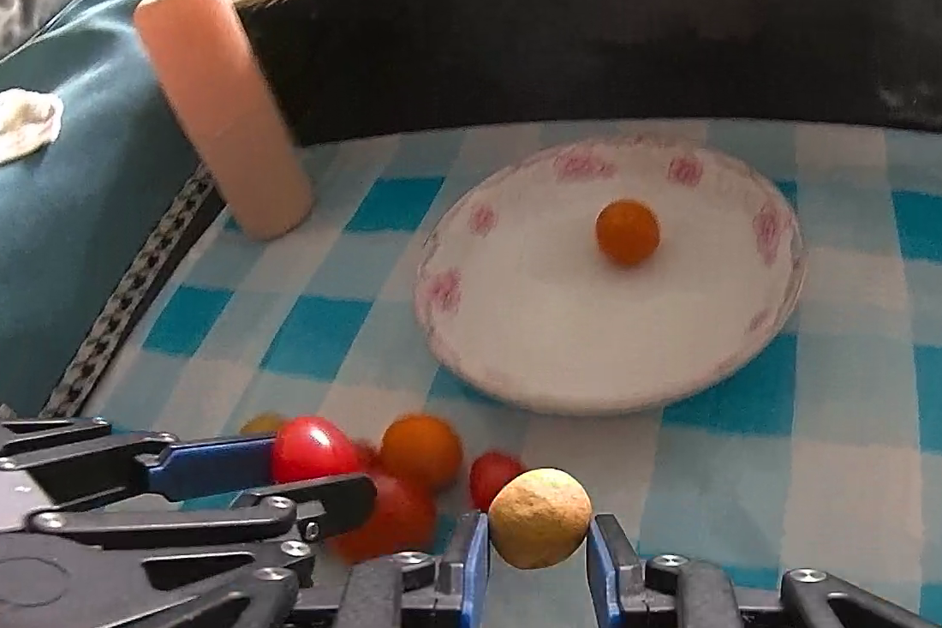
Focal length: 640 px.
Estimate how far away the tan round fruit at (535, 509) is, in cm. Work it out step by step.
Real span: about 2.2 cm
Edges: (518, 475), (562, 562)
Apparent span = sqrt((562 - 518)^2 + (562 - 475)^2) = 97 px
Distance = focal length * real span / apparent span = 640 * 2.2 / 97 = 14.5 cm
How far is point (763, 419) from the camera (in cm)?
25.4
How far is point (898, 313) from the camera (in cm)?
26.7
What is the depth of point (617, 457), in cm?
26.0
